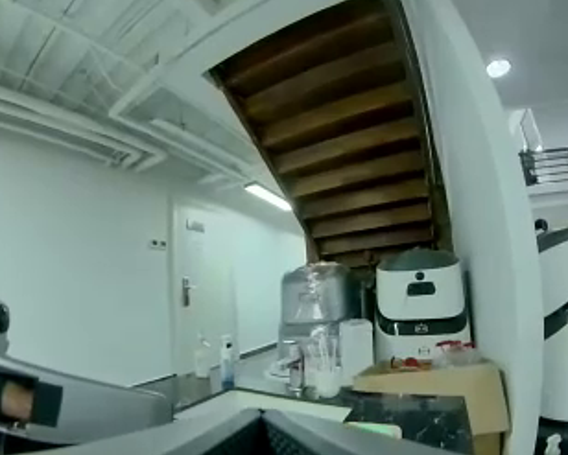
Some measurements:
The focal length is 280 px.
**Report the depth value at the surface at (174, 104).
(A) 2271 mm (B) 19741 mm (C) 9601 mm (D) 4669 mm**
(A) 2271 mm

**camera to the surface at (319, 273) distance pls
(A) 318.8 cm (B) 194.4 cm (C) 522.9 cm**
(B) 194.4 cm

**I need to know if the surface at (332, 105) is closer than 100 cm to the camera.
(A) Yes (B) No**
(B) No

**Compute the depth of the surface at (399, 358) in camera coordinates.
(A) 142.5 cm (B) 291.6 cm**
(A) 142.5 cm

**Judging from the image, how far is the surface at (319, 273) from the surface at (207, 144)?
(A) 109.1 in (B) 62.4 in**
(B) 62.4 in

